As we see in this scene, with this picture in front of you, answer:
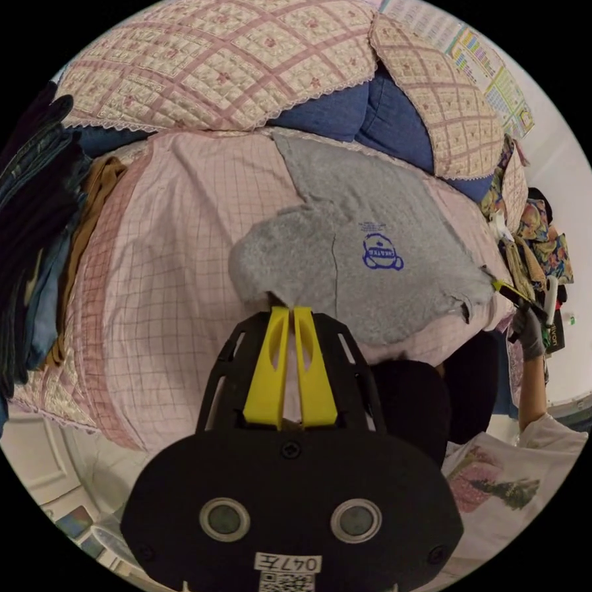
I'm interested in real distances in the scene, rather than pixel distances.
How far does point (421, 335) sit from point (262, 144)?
2.657ft

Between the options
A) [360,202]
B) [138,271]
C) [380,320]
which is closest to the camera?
[138,271]

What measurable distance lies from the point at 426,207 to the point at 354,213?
504 millimetres

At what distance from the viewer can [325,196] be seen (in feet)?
1.599

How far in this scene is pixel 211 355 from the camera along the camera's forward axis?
28.7 cm

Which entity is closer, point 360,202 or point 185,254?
point 185,254

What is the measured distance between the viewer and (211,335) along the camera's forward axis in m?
0.297

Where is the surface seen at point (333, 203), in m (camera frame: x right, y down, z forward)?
(0.107, -0.265, 0.487)

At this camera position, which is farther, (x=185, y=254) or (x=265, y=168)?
(x=265, y=168)

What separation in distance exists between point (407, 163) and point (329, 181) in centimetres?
80.6

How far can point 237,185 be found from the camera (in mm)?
426

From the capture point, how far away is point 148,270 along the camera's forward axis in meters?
0.295

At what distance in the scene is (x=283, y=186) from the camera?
1.537 ft

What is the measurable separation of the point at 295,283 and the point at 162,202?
382mm

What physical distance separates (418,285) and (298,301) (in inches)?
14.79

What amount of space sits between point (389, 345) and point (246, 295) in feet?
1.145

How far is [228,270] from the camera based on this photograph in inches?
13.46

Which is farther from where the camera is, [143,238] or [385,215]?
[385,215]

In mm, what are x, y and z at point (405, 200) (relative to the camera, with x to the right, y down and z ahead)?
(450, -401, 629)

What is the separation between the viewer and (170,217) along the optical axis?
339 millimetres

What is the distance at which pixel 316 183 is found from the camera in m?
0.495

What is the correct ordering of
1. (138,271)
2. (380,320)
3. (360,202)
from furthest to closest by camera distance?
1. (360,202)
2. (380,320)
3. (138,271)

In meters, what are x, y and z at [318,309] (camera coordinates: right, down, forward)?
(0.046, 0.027, 0.371)
